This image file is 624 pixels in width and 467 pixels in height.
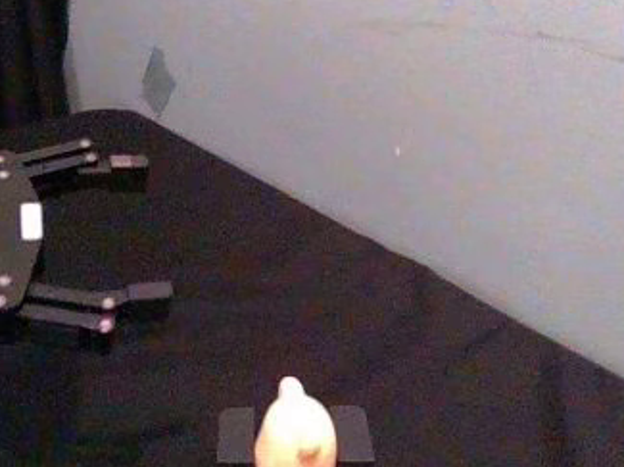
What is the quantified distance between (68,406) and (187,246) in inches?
7.04

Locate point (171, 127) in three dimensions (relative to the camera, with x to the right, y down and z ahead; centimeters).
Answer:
(-14.6, -11.0, 77.3)

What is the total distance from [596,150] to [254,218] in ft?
0.891

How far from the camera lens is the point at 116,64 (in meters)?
0.830

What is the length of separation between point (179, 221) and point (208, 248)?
0.051m

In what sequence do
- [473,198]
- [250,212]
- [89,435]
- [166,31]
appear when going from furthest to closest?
[166,31]
[250,212]
[473,198]
[89,435]

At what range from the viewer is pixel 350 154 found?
22.66 inches

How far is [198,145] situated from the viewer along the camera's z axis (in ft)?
2.422

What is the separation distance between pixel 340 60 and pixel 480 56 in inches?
4.92

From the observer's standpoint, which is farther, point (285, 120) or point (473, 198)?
point (285, 120)

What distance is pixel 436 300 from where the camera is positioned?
0.502 metres

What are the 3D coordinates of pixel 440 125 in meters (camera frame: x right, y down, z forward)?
(0.083, -0.071, 0.498)

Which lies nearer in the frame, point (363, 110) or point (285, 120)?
point (363, 110)

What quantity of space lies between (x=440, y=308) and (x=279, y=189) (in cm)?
20.8

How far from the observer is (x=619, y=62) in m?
0.393

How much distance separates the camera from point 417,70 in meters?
0.497

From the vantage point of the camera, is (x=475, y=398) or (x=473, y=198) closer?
(x=475, y=398)

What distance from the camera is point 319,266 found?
53.9cm

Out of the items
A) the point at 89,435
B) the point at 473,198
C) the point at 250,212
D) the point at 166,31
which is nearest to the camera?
the point at 89,435

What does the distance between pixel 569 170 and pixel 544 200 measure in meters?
0.027

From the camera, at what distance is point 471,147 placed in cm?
48.4

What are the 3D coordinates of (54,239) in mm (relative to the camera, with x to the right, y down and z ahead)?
(-198, 4, 571)

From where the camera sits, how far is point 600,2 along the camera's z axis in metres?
0.391
